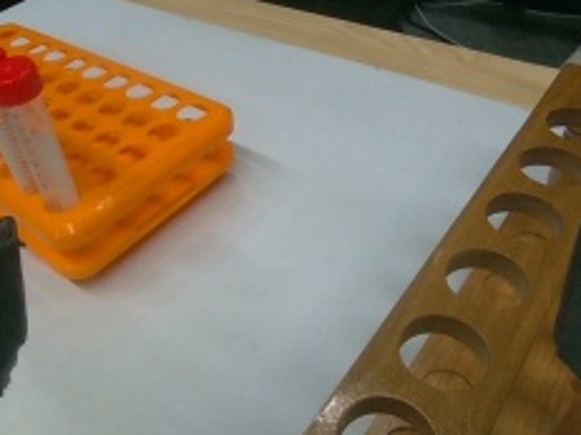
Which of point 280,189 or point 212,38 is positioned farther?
point 212,38

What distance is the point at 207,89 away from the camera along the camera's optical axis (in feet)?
1.347

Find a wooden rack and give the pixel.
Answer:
[506, 235]

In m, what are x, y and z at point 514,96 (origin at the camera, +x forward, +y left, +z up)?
(0.420, -0.163, 0.089)

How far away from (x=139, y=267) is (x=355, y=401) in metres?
0.176

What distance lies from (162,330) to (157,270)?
0.039 metres

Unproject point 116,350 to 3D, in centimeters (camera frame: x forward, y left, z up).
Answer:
(24.8, 8.1, -6.2)

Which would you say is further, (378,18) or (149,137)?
(378,18)

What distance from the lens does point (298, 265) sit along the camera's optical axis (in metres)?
0.283

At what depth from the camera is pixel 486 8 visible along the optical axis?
1.888 m

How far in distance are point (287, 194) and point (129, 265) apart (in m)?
0.099

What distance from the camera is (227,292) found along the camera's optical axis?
271 millimetres

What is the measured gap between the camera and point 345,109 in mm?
382

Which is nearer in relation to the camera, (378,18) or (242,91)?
(242,91)

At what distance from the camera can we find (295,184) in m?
0.328

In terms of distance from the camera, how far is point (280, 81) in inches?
16.25

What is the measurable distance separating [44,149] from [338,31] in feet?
1.168

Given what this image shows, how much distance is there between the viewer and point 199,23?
496mm
